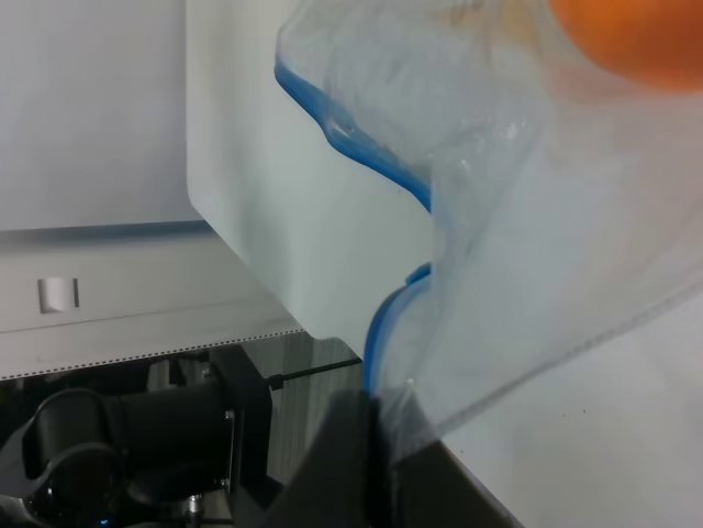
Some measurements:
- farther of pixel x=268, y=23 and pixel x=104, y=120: pixel x=104, y=120
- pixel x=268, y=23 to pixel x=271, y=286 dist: 22.1 cm
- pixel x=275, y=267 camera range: 59.1 cm
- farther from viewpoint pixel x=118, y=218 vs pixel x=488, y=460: pixel x=118, y=218
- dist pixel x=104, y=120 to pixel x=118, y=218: 15.8 cm
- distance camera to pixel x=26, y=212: 87.9 cm
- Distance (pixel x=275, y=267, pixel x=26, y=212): 46.3 cm
